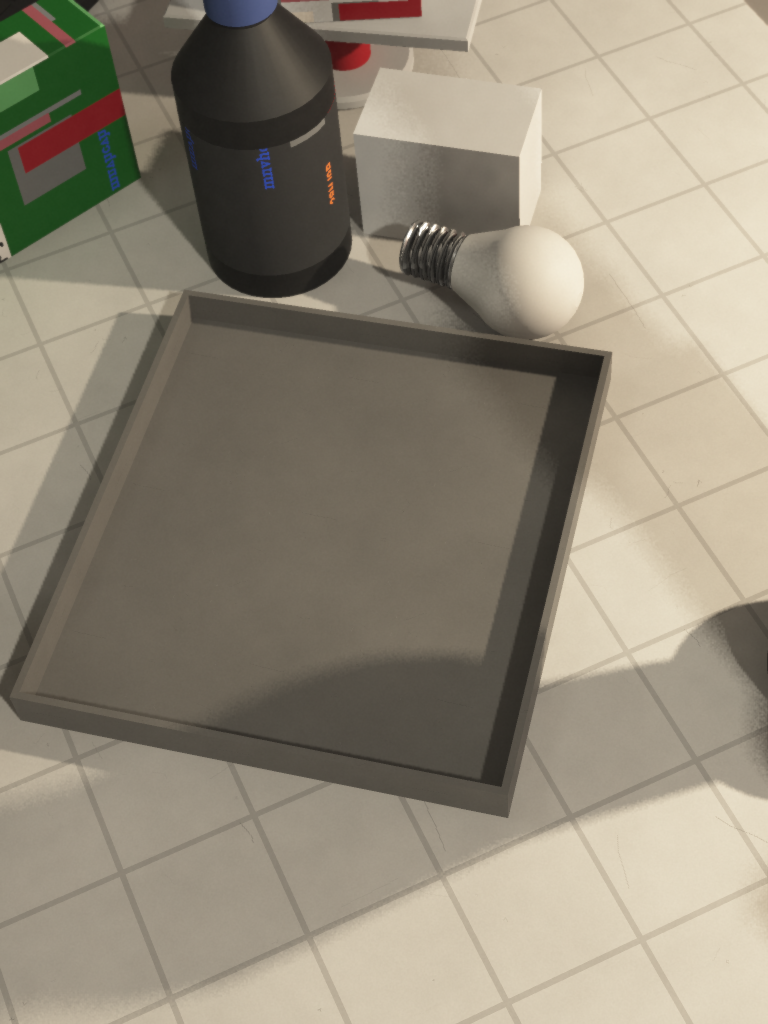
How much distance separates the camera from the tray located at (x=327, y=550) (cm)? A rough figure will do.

72 centimetres

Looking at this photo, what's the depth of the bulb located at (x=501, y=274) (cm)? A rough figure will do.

75 centimetres

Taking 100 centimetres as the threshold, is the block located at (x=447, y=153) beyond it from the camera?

no

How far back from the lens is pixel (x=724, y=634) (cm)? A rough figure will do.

69 centimetres

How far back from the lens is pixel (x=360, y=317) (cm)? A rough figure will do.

77 centimetres

